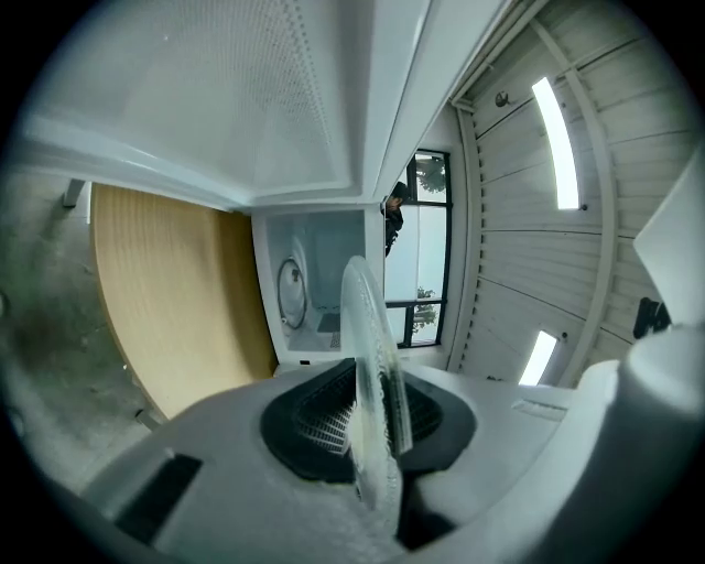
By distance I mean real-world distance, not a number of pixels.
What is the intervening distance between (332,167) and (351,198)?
0.074m

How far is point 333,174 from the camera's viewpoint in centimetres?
17.0

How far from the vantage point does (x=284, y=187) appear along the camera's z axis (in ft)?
0.633

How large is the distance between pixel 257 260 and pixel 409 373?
299 mm

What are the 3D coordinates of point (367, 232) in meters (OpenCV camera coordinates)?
(0.023, -0.083, 0.282)

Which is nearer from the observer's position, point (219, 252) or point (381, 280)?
point (219, 252)

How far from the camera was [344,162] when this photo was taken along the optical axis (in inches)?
5.71

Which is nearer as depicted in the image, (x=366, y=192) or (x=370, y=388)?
(x=370, y=388)

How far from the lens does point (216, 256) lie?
20.6 centimetres

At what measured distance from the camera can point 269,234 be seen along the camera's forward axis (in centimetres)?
27.7

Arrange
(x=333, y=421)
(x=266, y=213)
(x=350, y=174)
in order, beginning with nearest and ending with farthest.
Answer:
(x=333, y=421) < (x=350, y=174) < (x=266, y=213)

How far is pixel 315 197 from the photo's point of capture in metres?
0.215

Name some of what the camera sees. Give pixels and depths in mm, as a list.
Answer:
- plate [372, 375]: 92 mm

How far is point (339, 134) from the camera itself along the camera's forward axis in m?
0.101

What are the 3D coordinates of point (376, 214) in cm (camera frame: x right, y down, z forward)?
(3.8, -11.4, 27.2)

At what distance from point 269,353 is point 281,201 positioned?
0.313m

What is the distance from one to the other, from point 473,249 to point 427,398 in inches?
107.71

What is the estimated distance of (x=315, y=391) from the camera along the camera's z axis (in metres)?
0.068
